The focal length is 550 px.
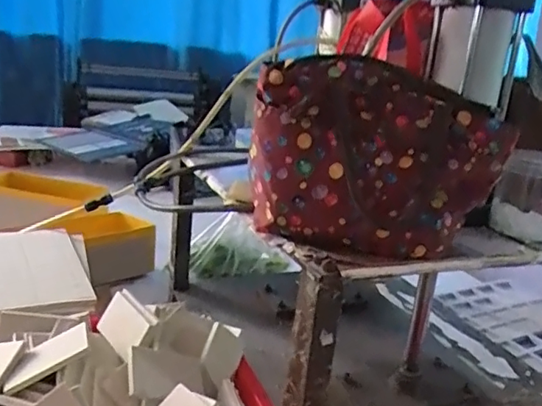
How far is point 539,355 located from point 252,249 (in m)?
0.602

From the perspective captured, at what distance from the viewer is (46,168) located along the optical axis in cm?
203.1

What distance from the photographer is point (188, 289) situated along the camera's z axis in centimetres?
108.3

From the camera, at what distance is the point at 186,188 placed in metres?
0.997

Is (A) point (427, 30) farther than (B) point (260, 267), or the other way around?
(B) point (260, 267)

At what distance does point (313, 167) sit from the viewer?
0.573 m

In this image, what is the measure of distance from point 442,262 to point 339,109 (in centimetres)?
20.1

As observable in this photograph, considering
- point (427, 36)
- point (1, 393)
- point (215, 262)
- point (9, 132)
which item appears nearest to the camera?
point (1, 393)

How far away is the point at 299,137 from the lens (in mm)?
565

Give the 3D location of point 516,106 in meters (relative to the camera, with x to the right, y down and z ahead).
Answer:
(0.307, -0.121, 0.691)

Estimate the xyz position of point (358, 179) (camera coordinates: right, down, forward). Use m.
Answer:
(0.089, -0.024, 0.566)

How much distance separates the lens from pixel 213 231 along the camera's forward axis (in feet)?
3.743

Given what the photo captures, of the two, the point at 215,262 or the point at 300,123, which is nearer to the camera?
the point at 300,123

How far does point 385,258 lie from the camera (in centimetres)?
58.5

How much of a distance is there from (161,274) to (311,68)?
32.56 inches

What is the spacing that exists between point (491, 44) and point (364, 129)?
0.670 feet

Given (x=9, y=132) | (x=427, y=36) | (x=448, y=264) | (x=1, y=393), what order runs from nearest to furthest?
(x=1, y=393)
(x=448, y=264)
(x=427, y=36)
(x=9, y=132)

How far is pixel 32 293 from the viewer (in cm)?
96.4

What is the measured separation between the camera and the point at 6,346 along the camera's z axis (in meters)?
0.592

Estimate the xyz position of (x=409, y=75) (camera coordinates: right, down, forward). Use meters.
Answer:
(0.149, -0.138, 0.599)

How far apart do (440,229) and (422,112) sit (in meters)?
0.129

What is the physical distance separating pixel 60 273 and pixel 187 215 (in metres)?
0.247

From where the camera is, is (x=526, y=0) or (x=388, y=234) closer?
(x=388, y=234)
